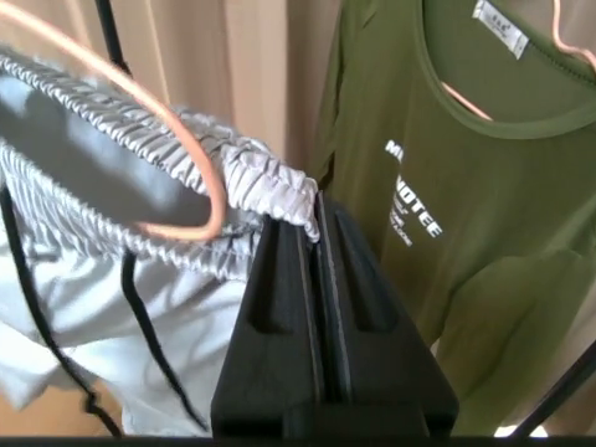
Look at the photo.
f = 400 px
Depth reading at point column 400, row 135? A rough figure will do. Answer: 454 mm
Estimate the camera's range to point column 117, row 44. A rough figure will do. Answer: 628 mm
checking depth order, point column 535, row 339 or point column 381, row 113 nearer the camera? Answer: point column 535, row 339
Distance from camera: which is greater, point column 465, row 291 or point column 344, row 167? Answer: point column 344, row 167
Work out how far point column 492, row 242 is from the camera's viewpoint. A rough figure will do. Answer: 353 mm
